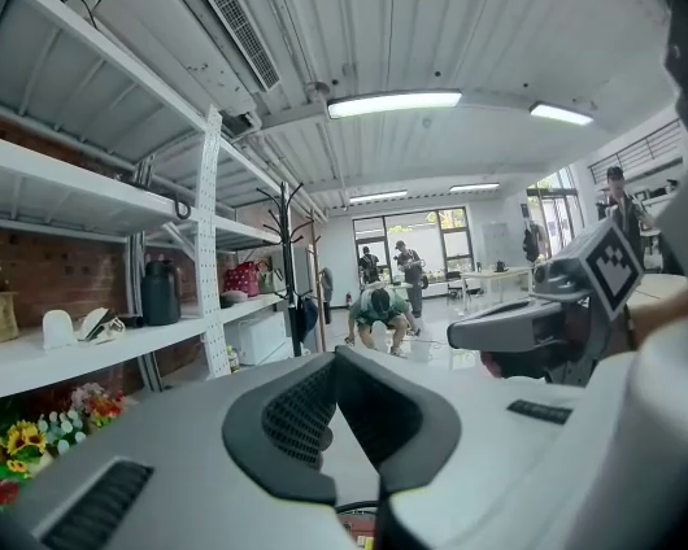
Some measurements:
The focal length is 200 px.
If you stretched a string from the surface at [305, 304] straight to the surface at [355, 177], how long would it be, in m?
Around 3.17 meters
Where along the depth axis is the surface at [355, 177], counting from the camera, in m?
Around 3.51 meters
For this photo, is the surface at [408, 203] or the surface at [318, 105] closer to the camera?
The surface at [318, 105]
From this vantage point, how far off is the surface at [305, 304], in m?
Around 1.16 meters
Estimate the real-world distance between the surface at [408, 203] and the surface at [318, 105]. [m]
Around 4.03 meters
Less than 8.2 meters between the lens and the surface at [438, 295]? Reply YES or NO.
YES
